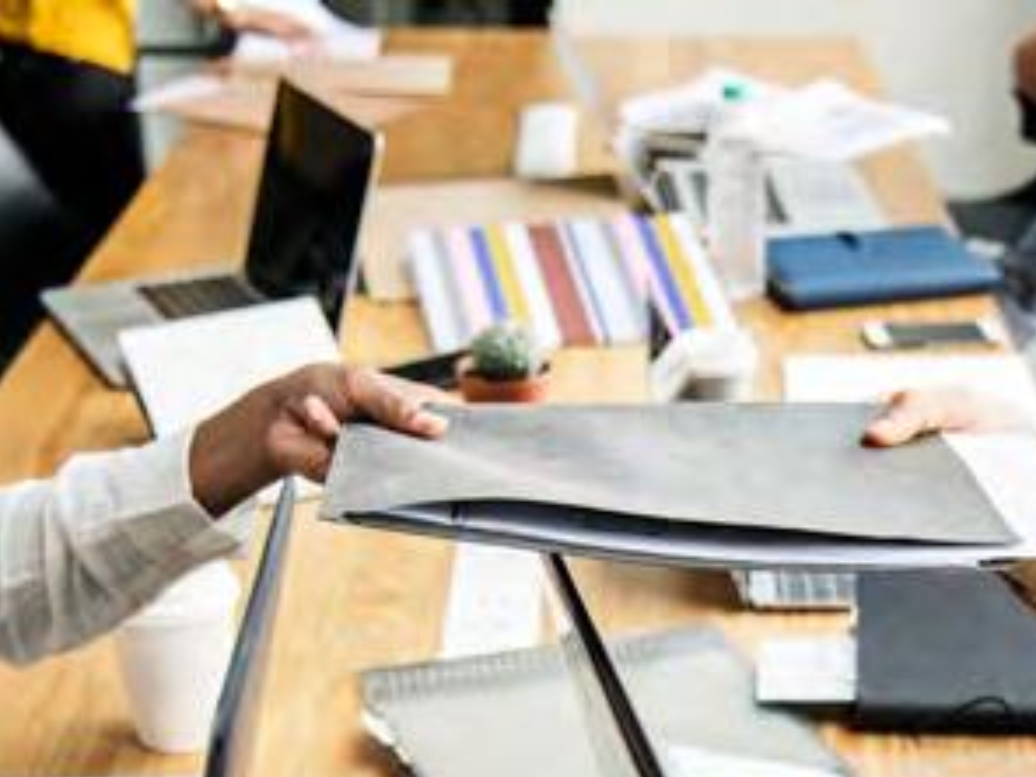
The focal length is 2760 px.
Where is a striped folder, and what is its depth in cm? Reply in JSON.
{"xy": [565, 278], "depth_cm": 213.1}
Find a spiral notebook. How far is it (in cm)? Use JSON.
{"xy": [547, 754], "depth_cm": 145.9}
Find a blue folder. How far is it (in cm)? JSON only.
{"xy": [873, 267], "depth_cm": 214.3}
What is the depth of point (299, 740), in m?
1.500
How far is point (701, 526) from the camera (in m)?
1.170
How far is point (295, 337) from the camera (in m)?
1.931
